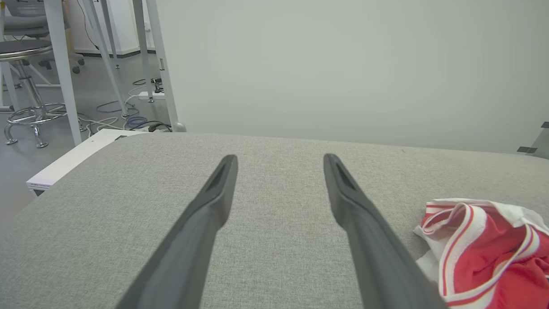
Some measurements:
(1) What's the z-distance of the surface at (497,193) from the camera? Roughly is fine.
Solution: I'd estimate 36 cm.
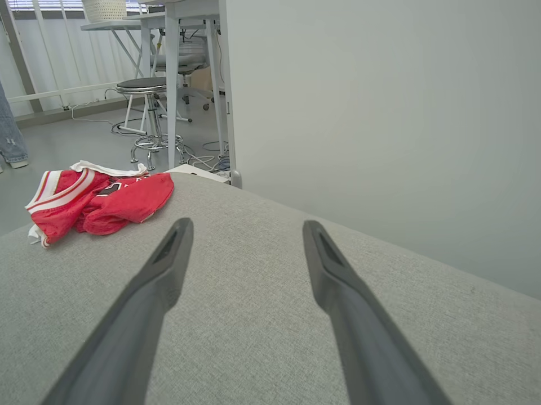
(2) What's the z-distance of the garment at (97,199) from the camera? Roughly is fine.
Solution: I'd estimate 41 cm.
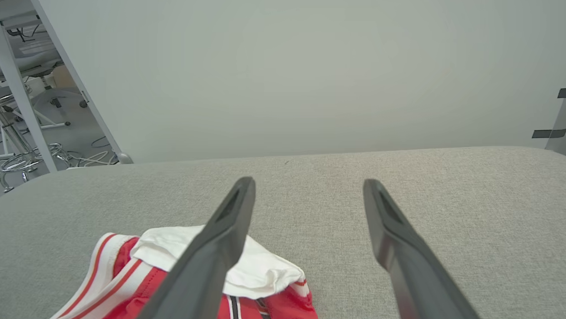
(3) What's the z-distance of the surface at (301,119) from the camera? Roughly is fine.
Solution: I'd estimate 69 cm.
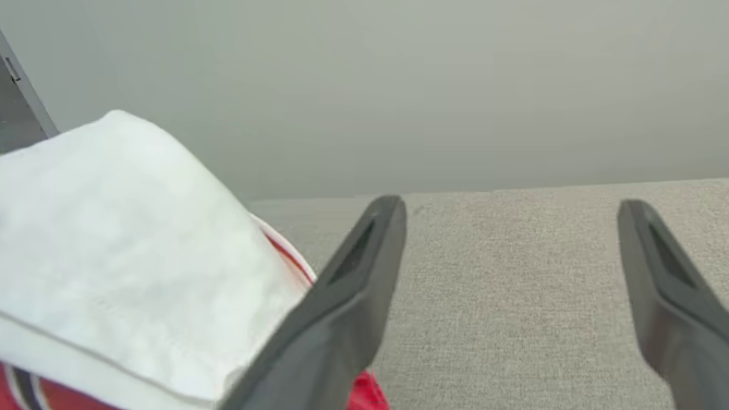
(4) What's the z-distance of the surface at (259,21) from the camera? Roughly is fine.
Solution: I'd estimate 68 cm.
